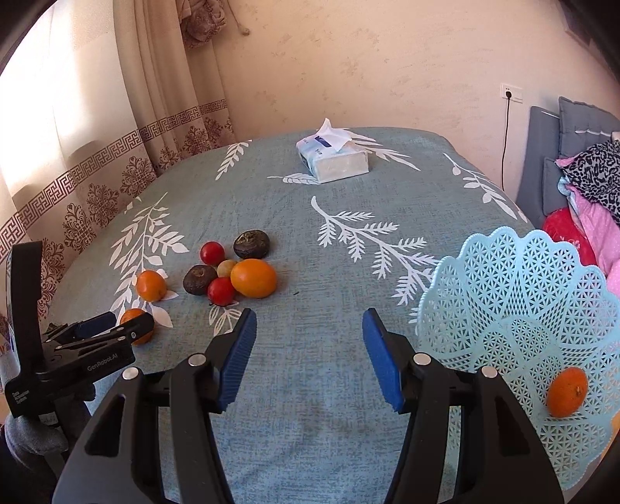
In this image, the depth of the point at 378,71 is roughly 81.9 cm.
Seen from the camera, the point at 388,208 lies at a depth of 29.6 cm.
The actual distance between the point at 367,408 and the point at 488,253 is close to 15.6 cm.
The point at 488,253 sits 15.9 cm from the camera.
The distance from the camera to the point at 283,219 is 31.4 cm.
